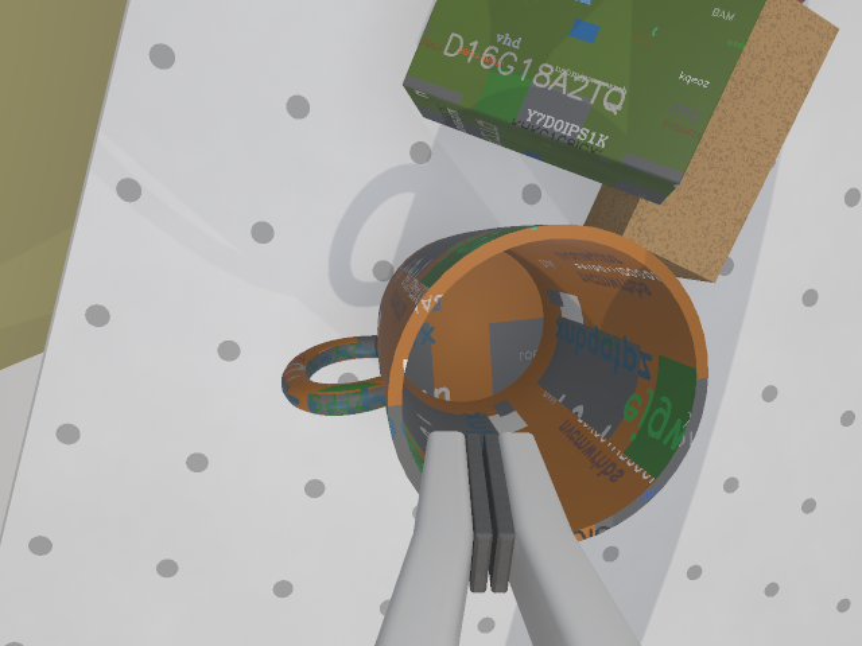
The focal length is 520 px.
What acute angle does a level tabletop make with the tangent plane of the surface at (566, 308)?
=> Roughly 87°.
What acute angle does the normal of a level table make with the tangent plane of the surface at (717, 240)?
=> Roughly 90°.
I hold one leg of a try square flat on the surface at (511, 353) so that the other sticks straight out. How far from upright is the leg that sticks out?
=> Roughly 0°.
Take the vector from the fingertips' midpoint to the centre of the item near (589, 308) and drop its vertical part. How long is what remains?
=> Roughly 3.9 cm.
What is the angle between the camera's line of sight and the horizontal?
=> Roughly 76°.
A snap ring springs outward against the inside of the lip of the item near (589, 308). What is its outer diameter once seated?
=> Roughly 9.1 cm.
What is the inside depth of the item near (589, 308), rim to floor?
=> Roughly 11.5 cm.
